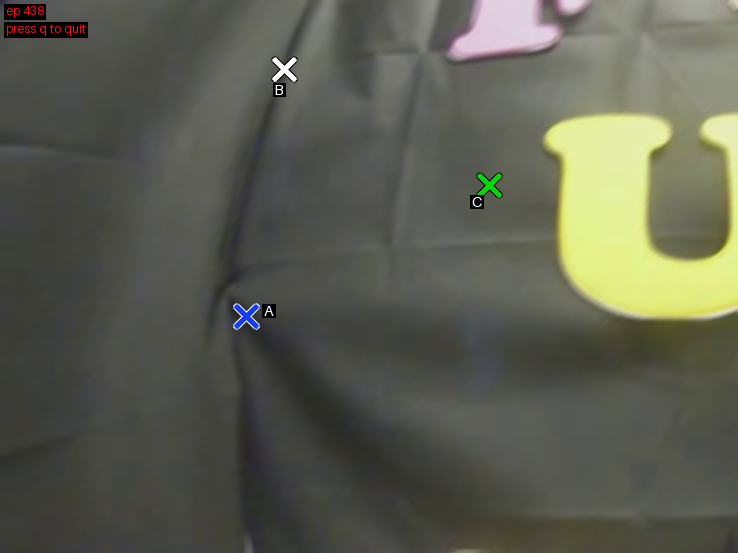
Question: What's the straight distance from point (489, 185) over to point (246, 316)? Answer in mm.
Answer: 441 millimeters

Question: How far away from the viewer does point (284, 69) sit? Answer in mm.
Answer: 954 millimeters

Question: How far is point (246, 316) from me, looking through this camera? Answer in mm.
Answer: 892 millimeters

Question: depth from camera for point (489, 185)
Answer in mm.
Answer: 740 millimeters

